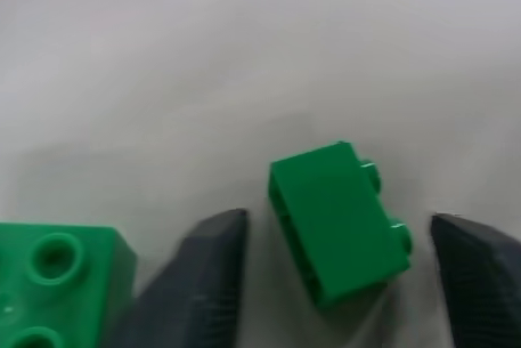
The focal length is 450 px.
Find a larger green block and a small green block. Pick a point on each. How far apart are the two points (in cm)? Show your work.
Larger green block: at (18, 313), depth: about 7.7 cm
Small green block: at (338, 223), depth: about 9.3 cm
Difference across the image: about 5.8 cm
Depth difference = 9.3 - 7.7 = 1.6 cm
Distance = sqrt(difference across the image^2 + depth difference^2) = sqrt(5.8^2 + 1.6^2) = 6.0 cm
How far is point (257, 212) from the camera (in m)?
0.108
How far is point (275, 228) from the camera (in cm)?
10.6
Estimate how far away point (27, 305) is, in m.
0.078
